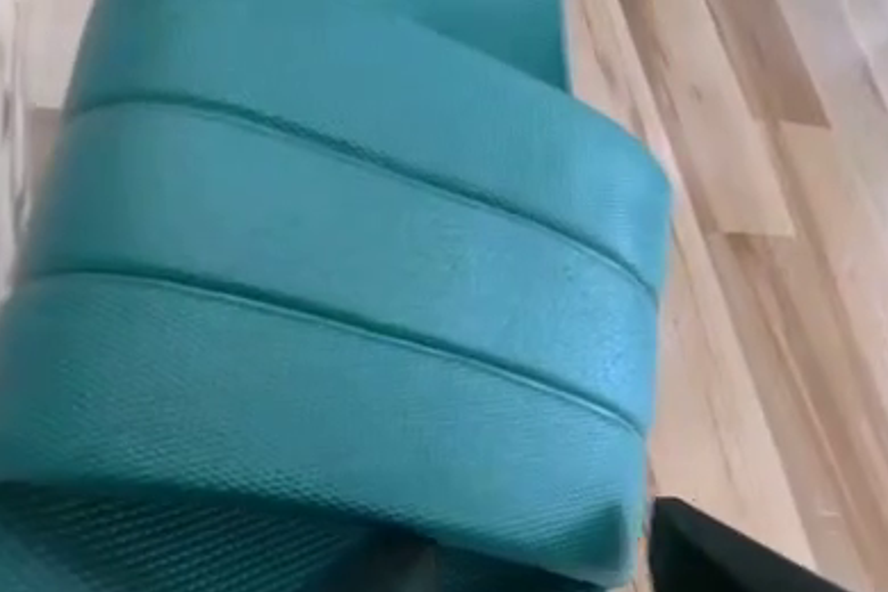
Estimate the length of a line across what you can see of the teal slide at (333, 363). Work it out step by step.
Physical size ≈ 8.5 cm
Edges: (12, 291), (643, 433)
Size in pixels = √((643 − 12)² + (433 − 291)²) = 647 px
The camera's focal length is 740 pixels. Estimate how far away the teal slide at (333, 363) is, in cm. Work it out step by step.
Depth = focal length × physical size ÷ size in pixels = 740 × 8.5 ÷ 647 = 9.7 cm
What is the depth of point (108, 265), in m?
0.088
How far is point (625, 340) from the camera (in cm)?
10.8
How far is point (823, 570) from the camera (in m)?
0.200
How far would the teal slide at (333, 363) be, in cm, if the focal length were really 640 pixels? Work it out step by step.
Depth = focal length × physical size ÷ size in pixels = 640 × 8.5 ÷ 647 = 8.4 cm
